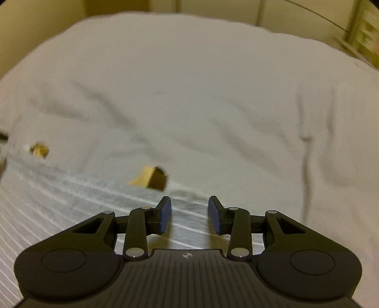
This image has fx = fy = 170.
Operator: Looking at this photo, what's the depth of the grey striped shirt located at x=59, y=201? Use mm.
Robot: 167 mm.
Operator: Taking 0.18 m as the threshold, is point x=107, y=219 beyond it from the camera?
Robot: No.
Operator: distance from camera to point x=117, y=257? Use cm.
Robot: 5.3 cm.
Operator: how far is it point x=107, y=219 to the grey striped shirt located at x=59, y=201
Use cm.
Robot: 14.1 cm.
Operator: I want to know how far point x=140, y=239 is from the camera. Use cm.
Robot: 6.8 cm.
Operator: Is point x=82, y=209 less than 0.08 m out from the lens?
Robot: No.
